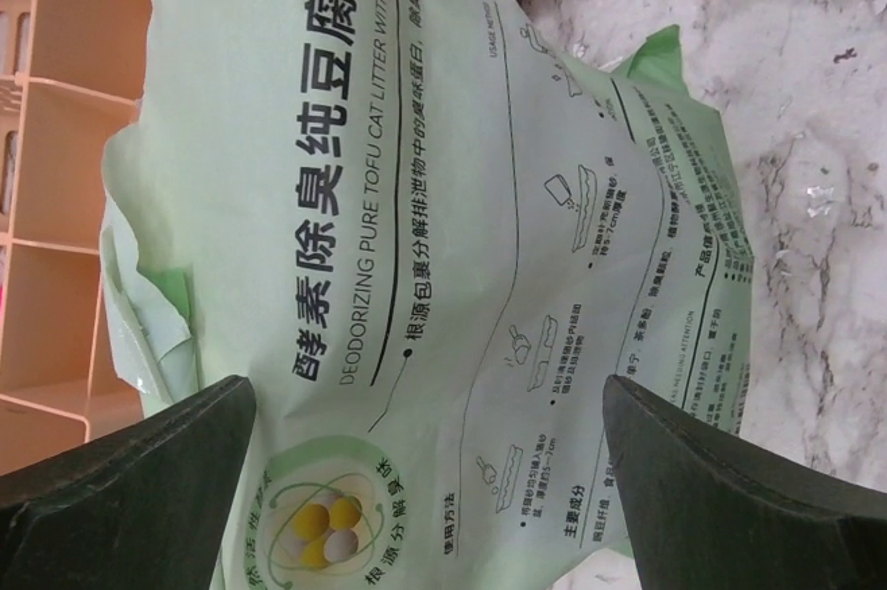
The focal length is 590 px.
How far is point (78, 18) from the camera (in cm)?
30.4
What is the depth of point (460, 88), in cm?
15.1
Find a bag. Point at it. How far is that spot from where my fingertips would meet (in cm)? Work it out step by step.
Where the fingertips would meet: pixel (427, 390), depth ≈ 14.9 cm
Bag: pixel (423, 229), depth ≈ 14.4 cm
Ahead = object depth - fingertip depth = 14.4 - 14.9 = -0.5 cm
Right of the fingertips ≈ -0.1 cm
Down from the fingertips ≈ -4.0 cm
Distance = sqrt(ahead^2 + right^2 + down^2) = sqrt((-0.5)^2 + (-0.1)^2 + (-4.0)^2) = 4.0 cm
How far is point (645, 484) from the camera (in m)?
0.118
